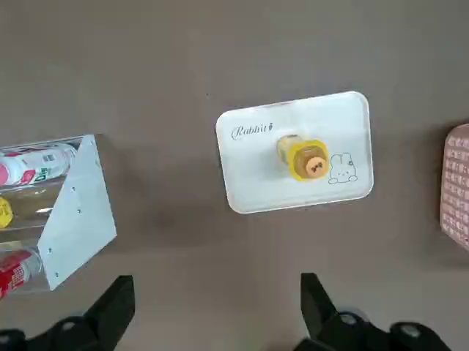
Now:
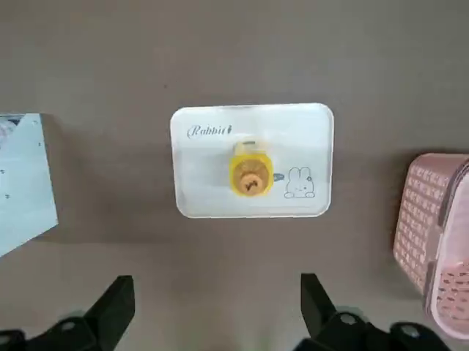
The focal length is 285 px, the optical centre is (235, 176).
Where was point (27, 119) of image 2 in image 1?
[85, 141]
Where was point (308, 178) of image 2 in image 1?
[350, 163]
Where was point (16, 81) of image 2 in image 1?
[70, 108]
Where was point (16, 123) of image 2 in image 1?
[76, 145]
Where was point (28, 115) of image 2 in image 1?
[86, 137]
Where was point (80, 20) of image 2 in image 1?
[124, 45]
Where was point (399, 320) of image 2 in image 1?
[455, 291]
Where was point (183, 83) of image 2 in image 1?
[223, 89]
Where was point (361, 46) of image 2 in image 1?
[386, 33]
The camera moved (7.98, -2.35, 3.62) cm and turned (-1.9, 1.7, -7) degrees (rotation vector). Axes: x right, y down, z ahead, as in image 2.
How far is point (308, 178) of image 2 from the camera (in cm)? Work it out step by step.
In image 1: (350, 163)
Lens distortion: small
With the camera's turn undone = (350, 163) rotated by (1.9, -1.7, 7) degrees = (342, 167)
Disparity in x = 342 − 308 = 34 px
Pixels from centre = 342 − 235 = 107 px
Depth = (focal length × move right − pixels from centre × move ahead) ÷ disparity = (285 × 7.98 − 107 × 3.62) ÷ 34 = (2274.3 − 387.34) ÷ 34 = 1886.96 ÷ 34 = 55.5 cm
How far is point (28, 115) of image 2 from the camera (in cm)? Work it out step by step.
In image 1: (86, 137)
Lens distortion: small
With the camera's turn undone = (86, 137) rotated by (1.9, -1.7, 7) degrees = (81, 108)
Disparity in x = 81 − 28 = 53 px
Pixels from centre = 81 − 235 = -154 px
Depth = (focal length × move right − pixels from centre × move ahead) ÷ disparity = (285 × 7.98 − (-154) × 3.62) ÷ 53 = (2274.3 − (-557.48)) ÷ 53 = 2831.78 ÷ 53 = 53.4 cm
